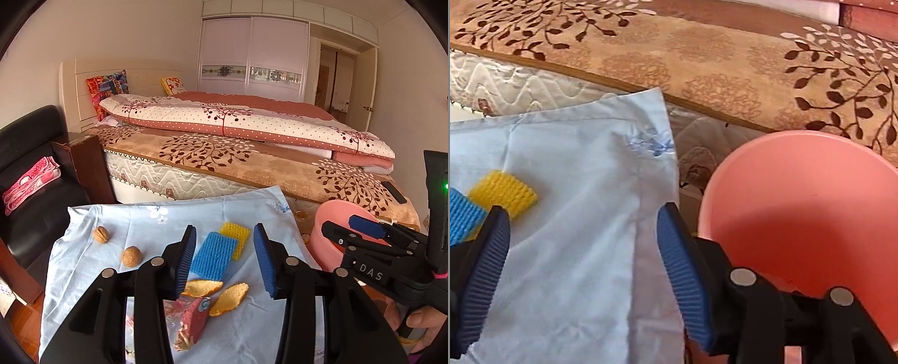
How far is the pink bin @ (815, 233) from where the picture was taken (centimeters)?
38.9 cm from the camera.
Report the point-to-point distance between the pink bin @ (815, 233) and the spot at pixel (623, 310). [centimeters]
I get 25.9 cm.
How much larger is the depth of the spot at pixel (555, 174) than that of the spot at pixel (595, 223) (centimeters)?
Looks like 4.2 cm.
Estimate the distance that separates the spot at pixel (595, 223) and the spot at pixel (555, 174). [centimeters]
Somewhere around 7.6 cm.
